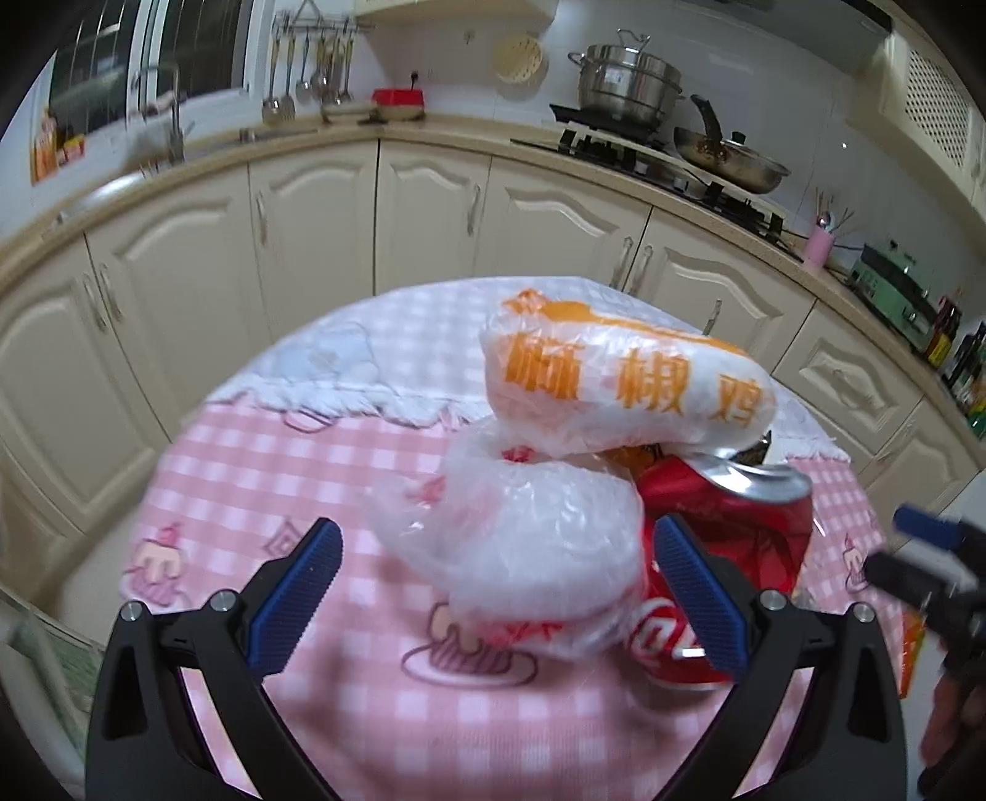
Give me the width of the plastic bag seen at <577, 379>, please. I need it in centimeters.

4.5cm

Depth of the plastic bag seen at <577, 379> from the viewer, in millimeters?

116mm

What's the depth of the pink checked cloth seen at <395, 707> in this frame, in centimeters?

11.1cm

